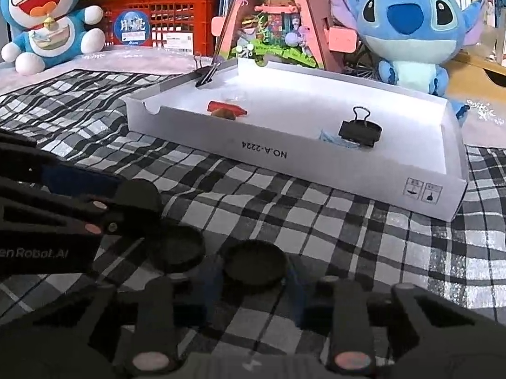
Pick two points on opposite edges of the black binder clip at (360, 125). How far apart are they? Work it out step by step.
Real span ≈ 3.3 cm
Edge pixels: (347, 120), (380, 133)
Span in pixels = √((380 - 347)² + (133 - 120)²) = 35 px
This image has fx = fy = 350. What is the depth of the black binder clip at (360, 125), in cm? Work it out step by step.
Distance from the camera = focal length × real span / span in pixels = 350 × 3.3 / 35 = 33.0 cm
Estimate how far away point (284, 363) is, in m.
0.06
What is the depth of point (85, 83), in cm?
46.4
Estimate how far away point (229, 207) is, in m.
0.22
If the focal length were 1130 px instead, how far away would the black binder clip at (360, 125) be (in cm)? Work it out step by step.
Distance from the camera = focal length × real span / span in pixels = 1130 × 3.3 / 35 = 106.5 cm
